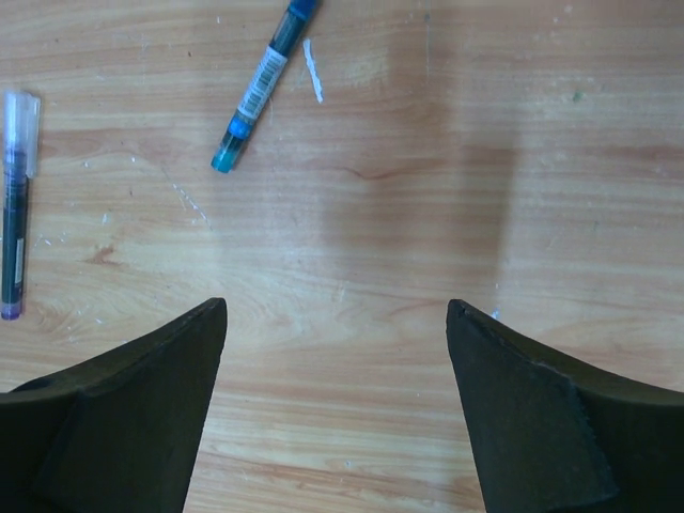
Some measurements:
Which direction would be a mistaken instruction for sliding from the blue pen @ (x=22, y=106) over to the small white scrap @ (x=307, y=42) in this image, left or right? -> left
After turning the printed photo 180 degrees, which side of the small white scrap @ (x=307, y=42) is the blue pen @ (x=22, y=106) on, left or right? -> right
